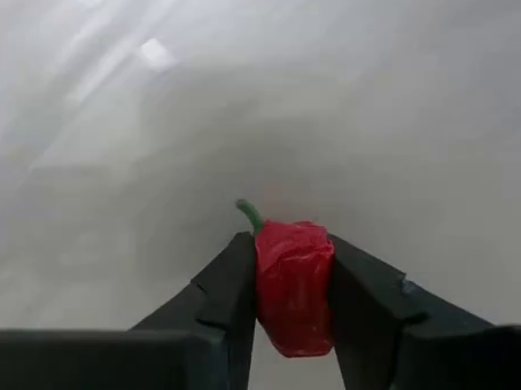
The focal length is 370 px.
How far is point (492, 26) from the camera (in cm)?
10.6
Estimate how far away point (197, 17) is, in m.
0.096
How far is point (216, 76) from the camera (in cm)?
10.0
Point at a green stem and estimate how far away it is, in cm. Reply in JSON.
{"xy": [243, 205], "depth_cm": 10.8}
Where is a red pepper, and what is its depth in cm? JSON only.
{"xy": [295, 249], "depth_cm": 8.8}
